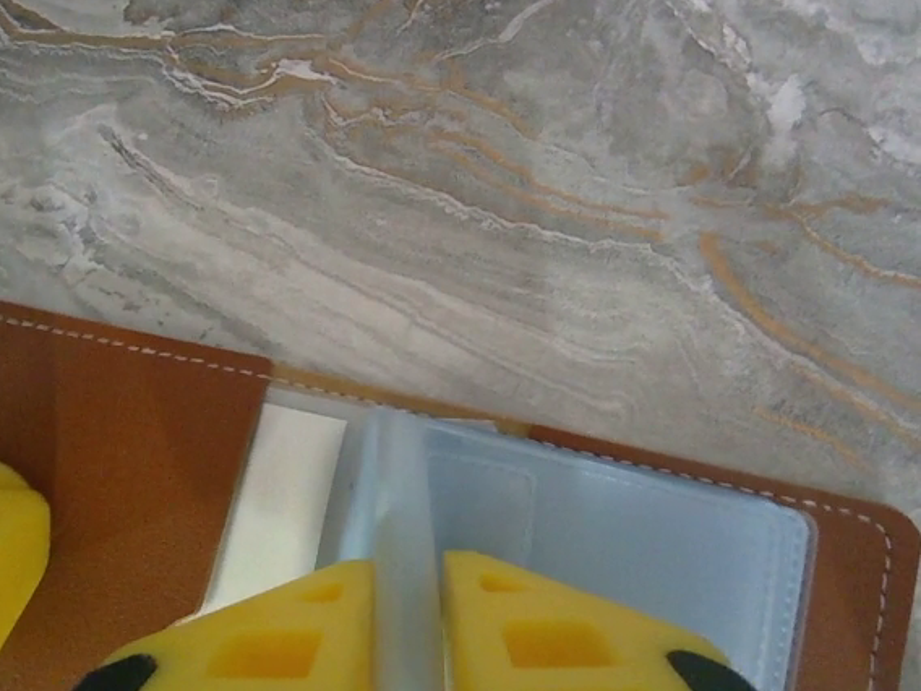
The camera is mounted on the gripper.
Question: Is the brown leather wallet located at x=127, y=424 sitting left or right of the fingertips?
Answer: Left for the brown leather wallet located at x=127, y=424.

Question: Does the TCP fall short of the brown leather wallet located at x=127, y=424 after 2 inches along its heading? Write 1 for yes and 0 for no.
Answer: 0

